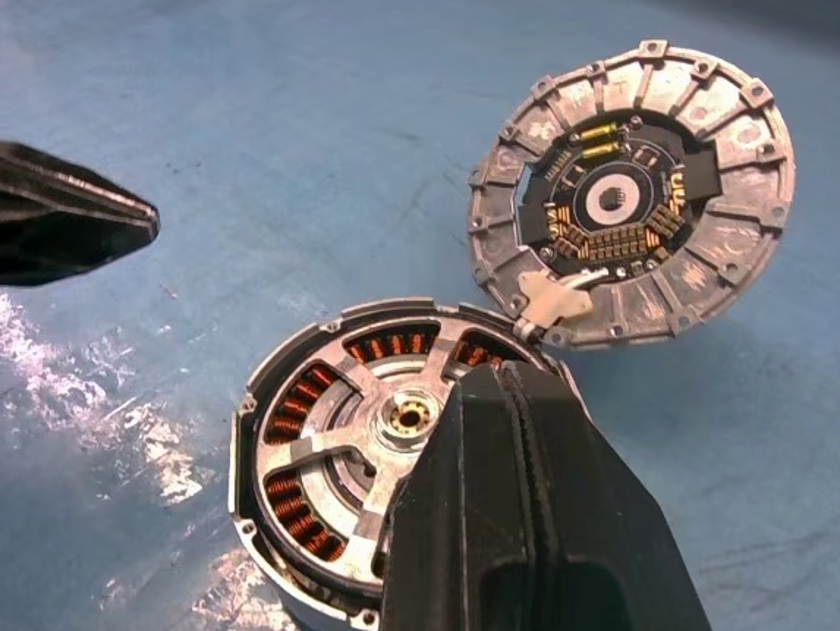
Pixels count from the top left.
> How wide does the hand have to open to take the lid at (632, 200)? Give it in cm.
9.4 cm
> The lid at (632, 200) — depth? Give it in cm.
17.3 cm
